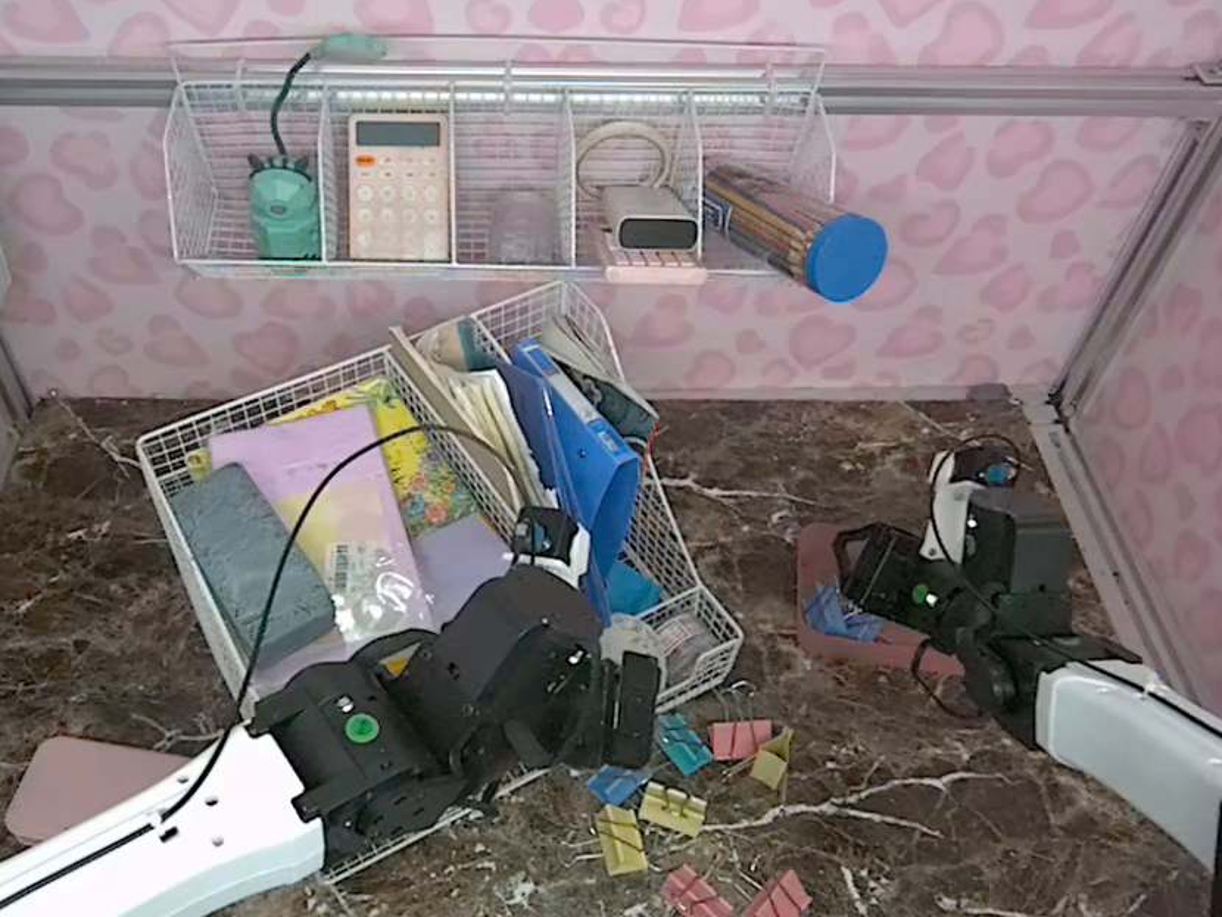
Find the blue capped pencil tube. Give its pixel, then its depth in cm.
(844, 258), 85.0 cm
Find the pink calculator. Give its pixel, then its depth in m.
(399, 197), 0.966 m
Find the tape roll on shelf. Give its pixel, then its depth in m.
(610, 128), 0.971 m
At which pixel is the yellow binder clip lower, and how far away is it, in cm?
(623, 825), 90.7 cm
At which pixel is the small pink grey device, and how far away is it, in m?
(657, 246), 0.909 m
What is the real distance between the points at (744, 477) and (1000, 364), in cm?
34.8
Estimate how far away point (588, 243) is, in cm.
92.8
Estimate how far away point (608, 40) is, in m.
0.962
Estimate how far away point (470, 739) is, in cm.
53.2
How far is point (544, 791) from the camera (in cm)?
93.7
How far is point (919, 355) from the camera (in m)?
1.229
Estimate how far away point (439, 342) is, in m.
0.923
